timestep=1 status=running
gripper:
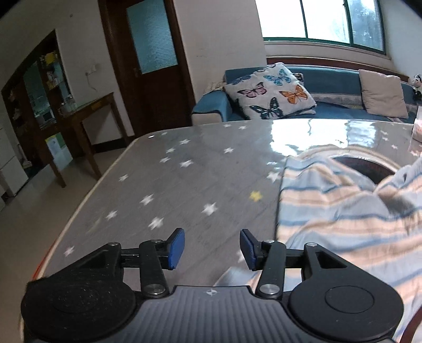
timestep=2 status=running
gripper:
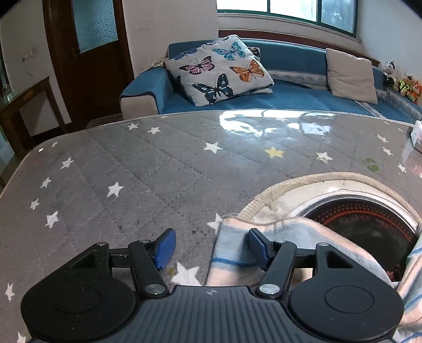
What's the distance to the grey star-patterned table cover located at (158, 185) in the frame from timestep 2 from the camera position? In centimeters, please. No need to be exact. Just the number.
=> 22
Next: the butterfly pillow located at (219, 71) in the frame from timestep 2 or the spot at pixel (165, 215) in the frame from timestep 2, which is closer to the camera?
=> spot at pixel (165, 215) in the frame from timestep 2
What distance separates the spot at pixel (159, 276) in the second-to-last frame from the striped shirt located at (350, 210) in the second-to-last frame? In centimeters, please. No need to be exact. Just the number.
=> 29
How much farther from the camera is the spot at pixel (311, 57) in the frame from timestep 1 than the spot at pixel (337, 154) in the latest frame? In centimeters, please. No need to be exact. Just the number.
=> 141
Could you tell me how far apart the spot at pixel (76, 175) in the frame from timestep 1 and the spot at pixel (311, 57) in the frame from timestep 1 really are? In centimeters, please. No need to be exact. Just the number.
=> 328
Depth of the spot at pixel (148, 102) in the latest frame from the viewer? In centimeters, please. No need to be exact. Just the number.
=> 89
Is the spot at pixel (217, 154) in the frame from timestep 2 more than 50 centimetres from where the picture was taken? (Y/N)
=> N
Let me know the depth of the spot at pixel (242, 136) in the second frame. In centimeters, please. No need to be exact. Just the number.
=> 28
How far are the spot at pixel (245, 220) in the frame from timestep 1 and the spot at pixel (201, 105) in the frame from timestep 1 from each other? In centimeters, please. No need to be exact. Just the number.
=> 117
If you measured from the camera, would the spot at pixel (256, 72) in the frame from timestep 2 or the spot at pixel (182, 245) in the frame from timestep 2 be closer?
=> spot at pixel (182, 245) in the frame from timestep 2
